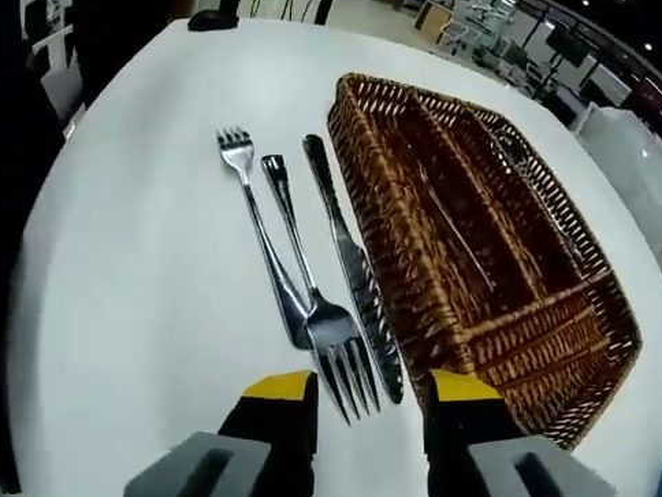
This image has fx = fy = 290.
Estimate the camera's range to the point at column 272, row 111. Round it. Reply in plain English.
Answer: Somewhere near 35cm.
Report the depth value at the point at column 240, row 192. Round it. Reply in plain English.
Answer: I'd say 25cm.
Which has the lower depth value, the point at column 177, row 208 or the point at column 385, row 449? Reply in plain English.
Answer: The point at column 385, row 449, by the look of it.
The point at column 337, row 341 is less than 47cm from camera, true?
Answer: yes
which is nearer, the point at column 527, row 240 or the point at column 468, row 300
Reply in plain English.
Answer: Should be the point at column 468, row 300.
